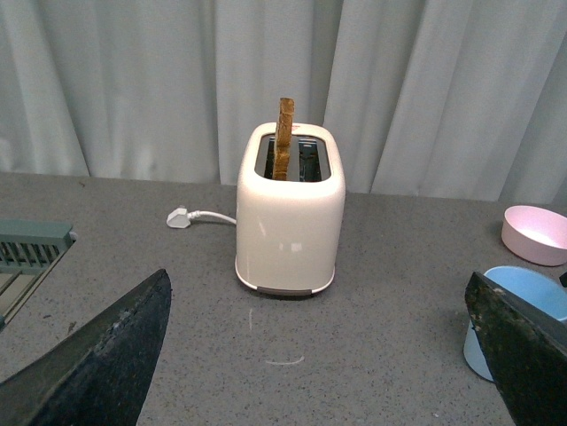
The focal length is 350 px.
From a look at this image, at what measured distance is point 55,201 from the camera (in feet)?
2.111

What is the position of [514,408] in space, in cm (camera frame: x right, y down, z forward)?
(5.4, 4.4, 8.1)

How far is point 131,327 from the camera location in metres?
0.077

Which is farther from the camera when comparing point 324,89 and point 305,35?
point 324,89

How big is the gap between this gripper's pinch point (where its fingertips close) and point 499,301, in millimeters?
45

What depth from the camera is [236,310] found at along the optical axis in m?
0.451

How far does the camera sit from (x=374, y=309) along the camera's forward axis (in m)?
0.464

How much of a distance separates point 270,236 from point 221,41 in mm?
361

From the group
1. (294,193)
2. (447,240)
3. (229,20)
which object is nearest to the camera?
(294,193)

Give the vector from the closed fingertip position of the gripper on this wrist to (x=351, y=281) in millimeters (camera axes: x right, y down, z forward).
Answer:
(87, 72, 404)

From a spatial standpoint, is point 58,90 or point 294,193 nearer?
point 294,193

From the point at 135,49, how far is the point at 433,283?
1.999 feet

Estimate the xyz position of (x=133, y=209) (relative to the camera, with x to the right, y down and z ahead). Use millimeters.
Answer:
(-270, -17, 635)

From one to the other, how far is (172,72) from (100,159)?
248 mm

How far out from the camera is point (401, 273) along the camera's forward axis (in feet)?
1.723

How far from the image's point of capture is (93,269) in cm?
50.1

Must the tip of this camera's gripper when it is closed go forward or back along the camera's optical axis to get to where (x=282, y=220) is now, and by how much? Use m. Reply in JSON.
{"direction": "forward", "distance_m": 0.301}

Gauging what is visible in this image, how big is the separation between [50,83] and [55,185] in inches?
7.54

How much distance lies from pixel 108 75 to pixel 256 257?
0.449 meters

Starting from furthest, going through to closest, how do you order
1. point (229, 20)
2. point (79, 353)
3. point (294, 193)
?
point (229, 20), point (294, 193), point (79, 353)

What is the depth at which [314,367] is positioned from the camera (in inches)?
15.31

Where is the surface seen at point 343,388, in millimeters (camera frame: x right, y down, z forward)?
(64, 179, 371)

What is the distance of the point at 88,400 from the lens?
6.4 cm

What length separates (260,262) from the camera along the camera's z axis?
43.9 centimetres

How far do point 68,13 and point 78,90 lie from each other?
124mm

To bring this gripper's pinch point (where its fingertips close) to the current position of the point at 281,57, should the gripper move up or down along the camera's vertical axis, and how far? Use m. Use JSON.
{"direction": "up", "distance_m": 0.288}
